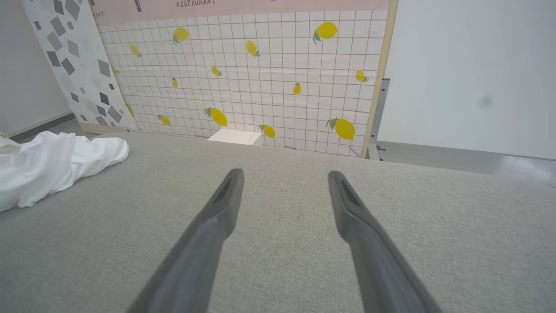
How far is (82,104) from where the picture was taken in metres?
1.22

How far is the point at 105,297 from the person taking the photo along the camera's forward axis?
0.20m

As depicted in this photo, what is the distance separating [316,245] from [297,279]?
1.68 inches

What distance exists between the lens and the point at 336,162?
38.0 cm

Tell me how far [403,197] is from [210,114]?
2.882ft

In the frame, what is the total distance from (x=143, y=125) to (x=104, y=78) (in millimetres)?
288

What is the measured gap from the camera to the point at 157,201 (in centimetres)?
30.1

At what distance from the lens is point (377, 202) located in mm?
290

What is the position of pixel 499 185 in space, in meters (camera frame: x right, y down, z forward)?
(0.352, 0.046, 0.328)

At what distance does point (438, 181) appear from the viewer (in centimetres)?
33.6

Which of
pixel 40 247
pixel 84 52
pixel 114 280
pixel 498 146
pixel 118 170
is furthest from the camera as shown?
pixel 84 52

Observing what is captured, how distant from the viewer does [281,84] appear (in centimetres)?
81.1

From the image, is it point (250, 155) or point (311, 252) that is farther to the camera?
point (250, 155)

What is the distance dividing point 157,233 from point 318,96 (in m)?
0.69

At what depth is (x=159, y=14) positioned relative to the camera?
0.81 m

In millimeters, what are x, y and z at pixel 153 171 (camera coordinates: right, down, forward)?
(-215, 26, 368)

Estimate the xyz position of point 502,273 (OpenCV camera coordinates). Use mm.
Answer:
(226, 118, 204)

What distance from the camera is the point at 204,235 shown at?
0.233 ft

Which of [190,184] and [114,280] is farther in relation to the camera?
[190,184]

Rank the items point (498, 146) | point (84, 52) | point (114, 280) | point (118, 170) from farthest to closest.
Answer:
point (84, 52) > point (498, 146) > point (118, 170) > point (114, 280)

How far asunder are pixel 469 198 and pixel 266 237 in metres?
0.29

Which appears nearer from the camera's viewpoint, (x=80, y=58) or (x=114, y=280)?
(x=114, y=280)

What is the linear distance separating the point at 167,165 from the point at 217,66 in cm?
60.4
